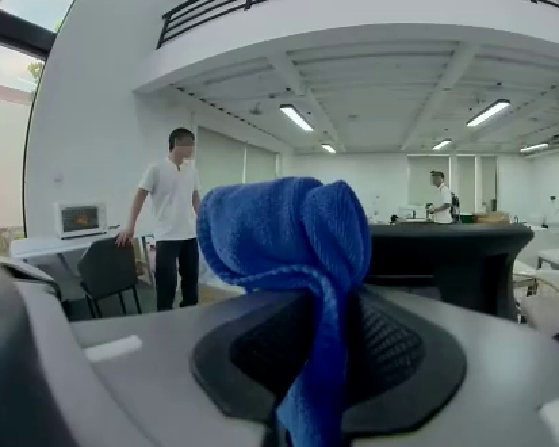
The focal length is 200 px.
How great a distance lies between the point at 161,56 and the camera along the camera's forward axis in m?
1.95

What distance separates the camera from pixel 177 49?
1.81 metres

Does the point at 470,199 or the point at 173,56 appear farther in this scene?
the point at 470,199

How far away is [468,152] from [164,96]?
684.4 cm

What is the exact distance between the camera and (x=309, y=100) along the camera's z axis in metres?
2.86

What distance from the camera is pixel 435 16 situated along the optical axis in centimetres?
71.7

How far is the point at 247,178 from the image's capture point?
5.19 metres

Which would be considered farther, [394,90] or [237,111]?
[237,111]

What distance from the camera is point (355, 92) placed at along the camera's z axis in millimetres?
2535

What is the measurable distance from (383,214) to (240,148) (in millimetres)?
4052

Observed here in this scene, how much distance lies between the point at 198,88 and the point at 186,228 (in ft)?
7.96

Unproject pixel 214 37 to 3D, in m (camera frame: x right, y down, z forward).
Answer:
(-0.775, -1.774, 1.567)

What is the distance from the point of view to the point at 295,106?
3.34 meters

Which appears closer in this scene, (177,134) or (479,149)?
(177,134)

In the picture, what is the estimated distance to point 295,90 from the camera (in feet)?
7.75

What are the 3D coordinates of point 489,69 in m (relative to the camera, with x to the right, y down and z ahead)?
(2.393, -1.763, 1.135)

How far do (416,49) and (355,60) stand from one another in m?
0.70

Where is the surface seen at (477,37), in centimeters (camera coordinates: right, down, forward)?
(143.5, -140.1, 66.3)

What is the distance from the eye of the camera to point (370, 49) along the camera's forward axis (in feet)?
4.91

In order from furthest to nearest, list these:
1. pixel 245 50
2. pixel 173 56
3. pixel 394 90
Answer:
pixel 394 90, pixel 173 56, pixel 245 50

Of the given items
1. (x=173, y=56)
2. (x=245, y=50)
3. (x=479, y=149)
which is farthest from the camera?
(x=479, y=149)

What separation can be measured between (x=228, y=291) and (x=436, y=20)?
11.959 ft

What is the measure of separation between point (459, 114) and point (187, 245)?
15.298 feet
